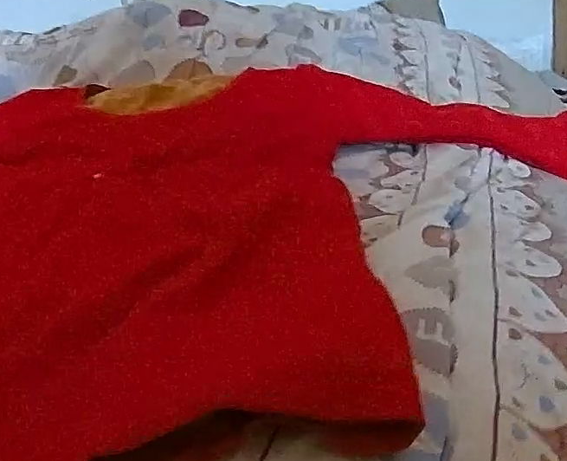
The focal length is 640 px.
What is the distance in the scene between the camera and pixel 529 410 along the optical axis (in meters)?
0.196

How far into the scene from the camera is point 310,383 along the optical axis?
0.578 ft

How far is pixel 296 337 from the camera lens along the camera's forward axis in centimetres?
20.7

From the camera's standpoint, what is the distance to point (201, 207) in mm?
368

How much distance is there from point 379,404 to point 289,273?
116 mm

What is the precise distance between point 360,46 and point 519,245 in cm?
52.3

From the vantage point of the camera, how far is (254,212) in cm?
35.3

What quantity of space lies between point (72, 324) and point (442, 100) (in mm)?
486

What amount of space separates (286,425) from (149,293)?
0.114m

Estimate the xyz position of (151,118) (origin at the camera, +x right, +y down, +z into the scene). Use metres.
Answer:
(-0.115, -0.101, 0.563)

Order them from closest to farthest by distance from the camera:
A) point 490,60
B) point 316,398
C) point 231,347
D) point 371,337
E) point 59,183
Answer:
1. point 316,398
2. point 371,337
3. point 231,347
4. point 59,183
5. point 490,60

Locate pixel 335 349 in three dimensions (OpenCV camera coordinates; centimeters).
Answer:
(1.6, 3.5, 19.2)

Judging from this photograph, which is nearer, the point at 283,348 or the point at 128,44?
the point at 283,348

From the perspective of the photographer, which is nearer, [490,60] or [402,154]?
[402,154]

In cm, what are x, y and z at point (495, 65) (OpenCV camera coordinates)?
(26.6, -20.8, 75.6)

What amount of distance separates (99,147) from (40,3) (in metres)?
1.256

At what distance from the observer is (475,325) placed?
0.242 meters

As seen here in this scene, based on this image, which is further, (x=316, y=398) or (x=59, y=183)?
(x=59, y=183)

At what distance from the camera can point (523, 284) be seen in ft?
0.884

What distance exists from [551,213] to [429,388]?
0.678 feet

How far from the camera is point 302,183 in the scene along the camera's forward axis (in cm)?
40.9

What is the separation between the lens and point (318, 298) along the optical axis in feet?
0.795

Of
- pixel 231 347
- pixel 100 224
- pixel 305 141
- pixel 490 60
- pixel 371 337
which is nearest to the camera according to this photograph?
pixel 371 337
